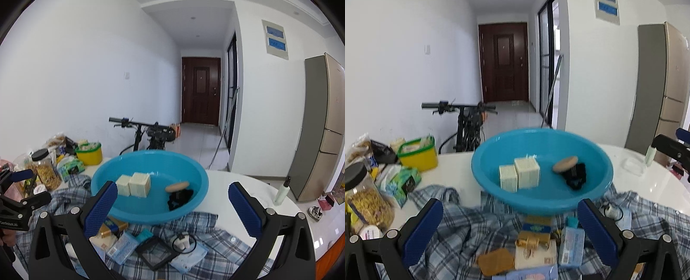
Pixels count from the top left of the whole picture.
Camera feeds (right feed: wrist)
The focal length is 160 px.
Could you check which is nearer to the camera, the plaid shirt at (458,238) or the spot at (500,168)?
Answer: The nearer one is the plaid shirt at (458,238).
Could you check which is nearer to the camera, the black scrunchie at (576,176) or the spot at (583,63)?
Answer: The nearer one is the black scrunchie at (576,176).
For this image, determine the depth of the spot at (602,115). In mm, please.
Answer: About 1663 mm from the camera.
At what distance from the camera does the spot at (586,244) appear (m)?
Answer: Approximately 0.239 m.
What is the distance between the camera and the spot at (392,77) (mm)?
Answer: Around 656 mm.
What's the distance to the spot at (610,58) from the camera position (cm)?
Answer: Approximately 135.4 cm.
